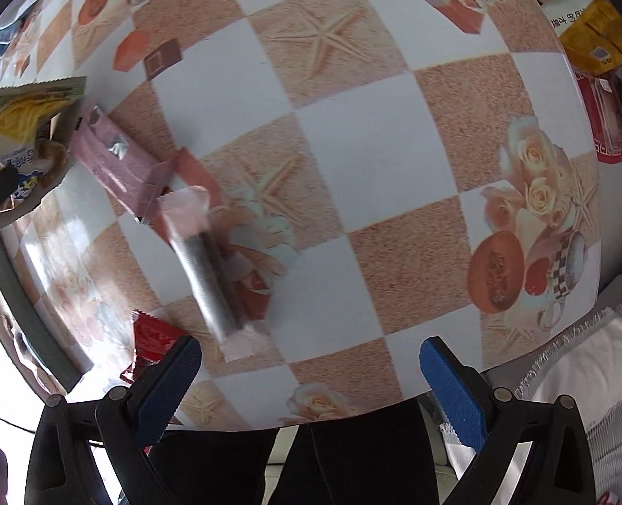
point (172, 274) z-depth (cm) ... 16.6
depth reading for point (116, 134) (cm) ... 12.4
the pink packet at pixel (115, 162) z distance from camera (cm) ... 12.7
